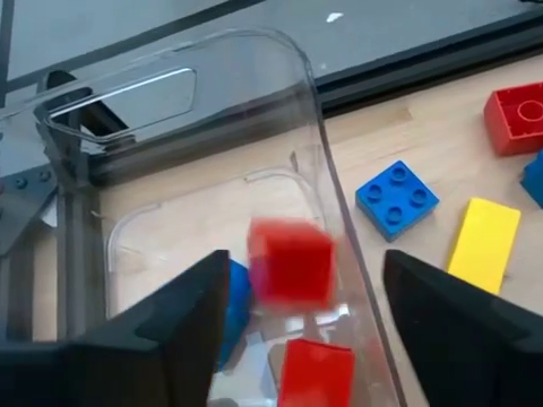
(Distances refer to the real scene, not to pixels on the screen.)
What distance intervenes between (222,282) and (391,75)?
191 millimetres

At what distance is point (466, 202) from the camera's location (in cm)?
21.0

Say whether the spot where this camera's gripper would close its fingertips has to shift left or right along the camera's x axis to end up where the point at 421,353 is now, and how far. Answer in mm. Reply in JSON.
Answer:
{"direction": "right", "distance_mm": 24}

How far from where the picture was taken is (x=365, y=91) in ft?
0.761

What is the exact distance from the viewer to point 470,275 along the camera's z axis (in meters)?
0.184

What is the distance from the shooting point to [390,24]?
1.254m

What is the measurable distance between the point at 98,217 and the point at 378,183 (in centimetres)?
18.7

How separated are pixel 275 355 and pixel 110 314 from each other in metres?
0.111

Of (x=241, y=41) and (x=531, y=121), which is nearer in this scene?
(x=531, y=121)

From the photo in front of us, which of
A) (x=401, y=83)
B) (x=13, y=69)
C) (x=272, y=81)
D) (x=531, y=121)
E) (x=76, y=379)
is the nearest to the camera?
(x=76, y=379)

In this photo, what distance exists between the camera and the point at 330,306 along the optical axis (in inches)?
8.12

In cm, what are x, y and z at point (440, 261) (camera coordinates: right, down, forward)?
(9.4, 3.2, 20.3)

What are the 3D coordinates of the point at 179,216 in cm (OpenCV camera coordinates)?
(-6.2, 0.9, 24.7)

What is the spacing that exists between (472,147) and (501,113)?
26 millimetres

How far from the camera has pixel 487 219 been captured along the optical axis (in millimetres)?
190

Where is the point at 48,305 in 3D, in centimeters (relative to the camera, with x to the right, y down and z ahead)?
(-15.0, 6.9, 24.3)

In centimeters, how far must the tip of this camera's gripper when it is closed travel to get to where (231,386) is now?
12.9

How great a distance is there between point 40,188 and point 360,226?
0.705ft

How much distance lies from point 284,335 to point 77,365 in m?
0.182

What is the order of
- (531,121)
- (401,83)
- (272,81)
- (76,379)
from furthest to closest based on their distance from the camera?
(272,81) → (401,83) → (531,121) → (76,379)

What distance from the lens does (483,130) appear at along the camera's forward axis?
222 millimetres

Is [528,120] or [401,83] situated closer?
[528,120]

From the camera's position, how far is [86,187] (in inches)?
9.67

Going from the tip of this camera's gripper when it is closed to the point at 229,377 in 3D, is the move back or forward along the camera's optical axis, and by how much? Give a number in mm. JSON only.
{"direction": "forward", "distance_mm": 96}

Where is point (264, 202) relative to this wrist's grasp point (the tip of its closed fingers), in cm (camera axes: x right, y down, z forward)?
(-1.4, -2.0, 12.7)

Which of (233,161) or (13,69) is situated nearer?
(233,161)

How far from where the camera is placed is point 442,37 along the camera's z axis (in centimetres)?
23.1
